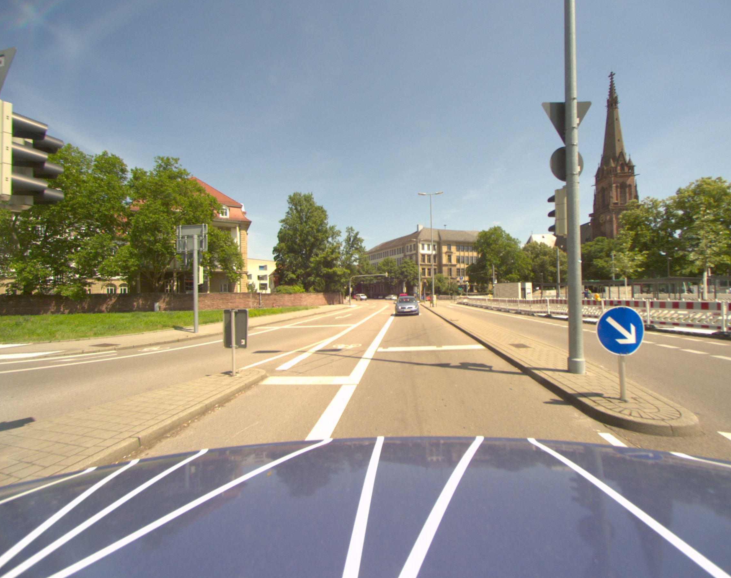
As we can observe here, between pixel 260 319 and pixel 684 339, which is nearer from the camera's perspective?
pixel 684 339

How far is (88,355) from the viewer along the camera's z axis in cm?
1013

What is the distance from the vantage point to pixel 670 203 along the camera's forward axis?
50705 millimetres

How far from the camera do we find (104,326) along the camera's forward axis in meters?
16.6

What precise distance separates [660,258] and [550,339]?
63.8 m

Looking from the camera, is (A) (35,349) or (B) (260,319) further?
(B) (260,319)

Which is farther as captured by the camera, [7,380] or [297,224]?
[297,224]

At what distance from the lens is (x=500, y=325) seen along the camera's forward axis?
13.3 meters

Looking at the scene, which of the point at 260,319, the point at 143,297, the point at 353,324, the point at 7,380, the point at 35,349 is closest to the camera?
the point at 7,380

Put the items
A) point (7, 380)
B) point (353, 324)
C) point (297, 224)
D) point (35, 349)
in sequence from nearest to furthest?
point (7, 380), point (35, 349), point (353, 324), point (297, 224)

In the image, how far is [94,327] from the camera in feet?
54.0

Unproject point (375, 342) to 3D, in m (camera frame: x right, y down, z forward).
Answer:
(0.39, 1.91, 10.45)

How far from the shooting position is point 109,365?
8.62m

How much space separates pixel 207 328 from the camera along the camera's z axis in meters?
17.3

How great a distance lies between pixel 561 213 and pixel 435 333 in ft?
24.9

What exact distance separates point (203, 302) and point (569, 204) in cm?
4300

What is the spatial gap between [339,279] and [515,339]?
157 ft

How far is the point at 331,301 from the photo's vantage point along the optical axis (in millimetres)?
55312

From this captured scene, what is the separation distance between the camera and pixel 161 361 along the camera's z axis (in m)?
8.90

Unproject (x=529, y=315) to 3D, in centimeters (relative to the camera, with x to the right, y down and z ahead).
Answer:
(1111, 175, 1912)

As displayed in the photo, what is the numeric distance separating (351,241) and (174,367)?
175 ft

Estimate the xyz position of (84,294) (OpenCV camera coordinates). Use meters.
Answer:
(-30.29, 0.61, 33.60)

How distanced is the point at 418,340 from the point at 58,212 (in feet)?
148
